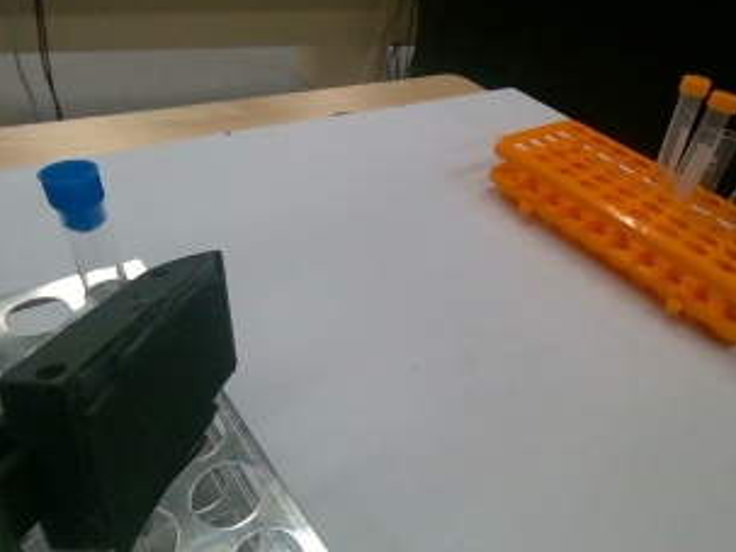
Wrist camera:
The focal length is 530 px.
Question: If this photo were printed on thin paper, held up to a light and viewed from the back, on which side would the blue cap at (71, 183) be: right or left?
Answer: Right

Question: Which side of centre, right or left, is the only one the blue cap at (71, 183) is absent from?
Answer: Right

